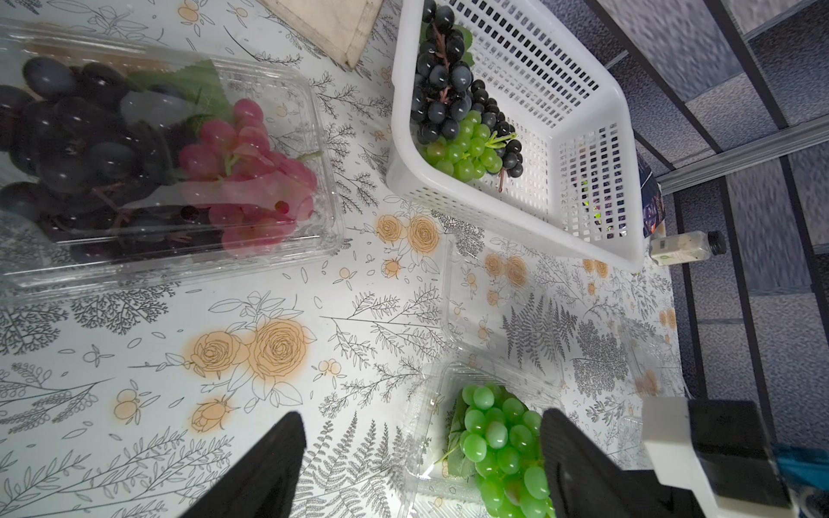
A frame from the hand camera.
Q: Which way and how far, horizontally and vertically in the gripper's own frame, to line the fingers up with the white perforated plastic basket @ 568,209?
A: right 22.0 cm, then down 4.7 cm
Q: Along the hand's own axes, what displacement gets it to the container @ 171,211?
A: left 14.1 cm, then up 3.5 cm, then forward 9.7 cm
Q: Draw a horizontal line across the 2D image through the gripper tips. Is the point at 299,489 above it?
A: no
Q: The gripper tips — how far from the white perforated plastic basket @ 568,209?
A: 41.5 cm
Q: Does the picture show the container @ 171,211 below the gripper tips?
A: no
